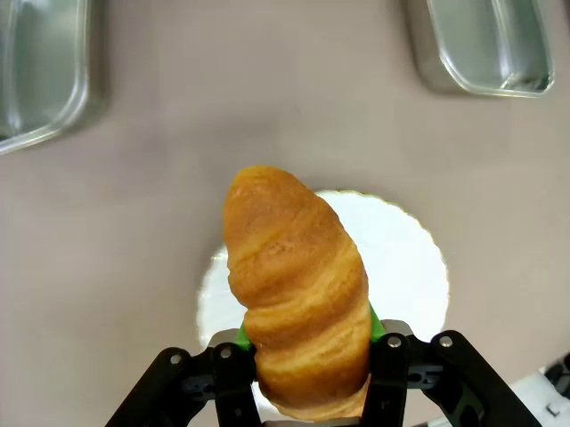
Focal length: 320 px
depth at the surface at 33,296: 0.244 m
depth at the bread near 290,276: 0.099 m
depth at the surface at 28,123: 0.205 m
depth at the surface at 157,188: 0.236 m
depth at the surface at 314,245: 0.101 m
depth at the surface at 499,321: 0.307 m
